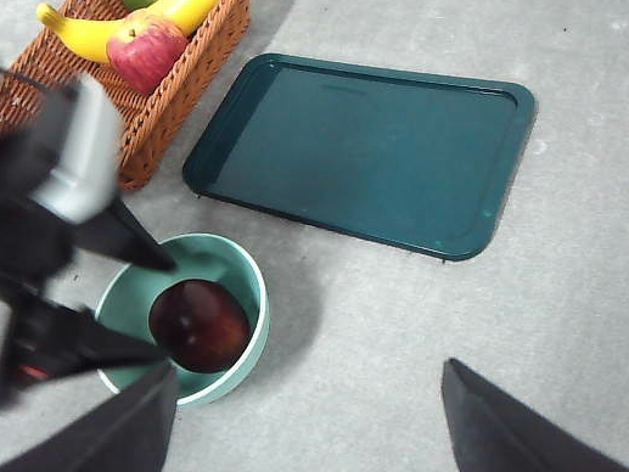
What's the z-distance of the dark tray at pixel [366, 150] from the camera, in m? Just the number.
0.45
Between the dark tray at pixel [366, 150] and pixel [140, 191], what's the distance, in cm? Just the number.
21
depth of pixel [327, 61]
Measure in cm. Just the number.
51
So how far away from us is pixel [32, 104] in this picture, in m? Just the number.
0.54
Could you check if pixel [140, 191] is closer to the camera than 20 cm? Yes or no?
No.
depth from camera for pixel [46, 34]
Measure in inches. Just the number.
21
